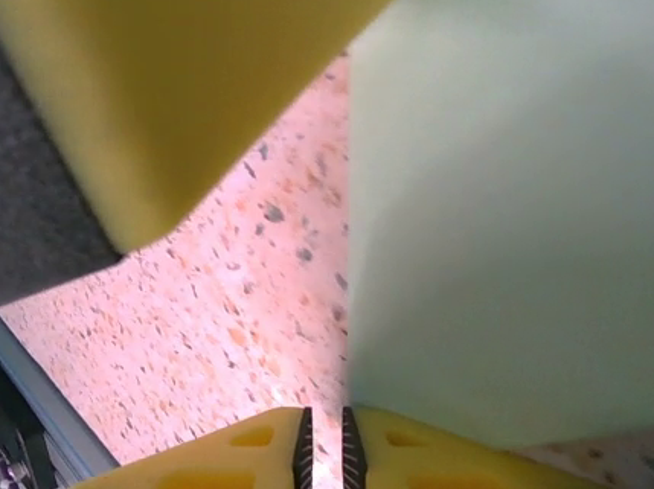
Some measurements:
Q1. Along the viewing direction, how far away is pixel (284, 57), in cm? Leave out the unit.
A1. 4.4

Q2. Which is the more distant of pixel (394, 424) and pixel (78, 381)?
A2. pixel (78, 381)

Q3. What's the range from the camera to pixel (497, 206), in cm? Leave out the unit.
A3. 6.3

